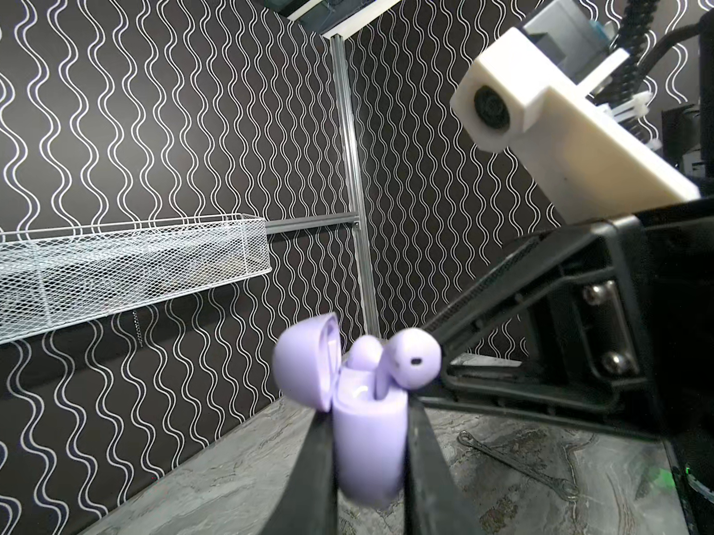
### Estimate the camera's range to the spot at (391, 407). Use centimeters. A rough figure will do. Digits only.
8

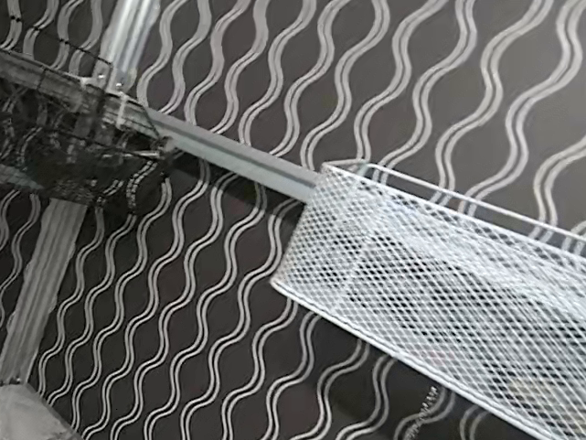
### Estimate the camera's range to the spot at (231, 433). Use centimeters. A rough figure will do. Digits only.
70

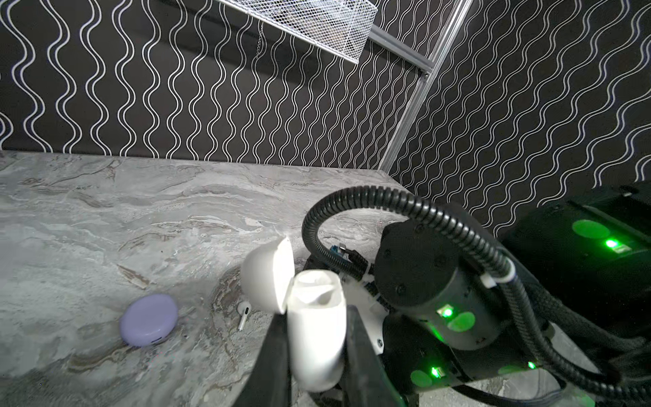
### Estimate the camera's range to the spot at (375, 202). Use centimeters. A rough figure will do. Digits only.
10

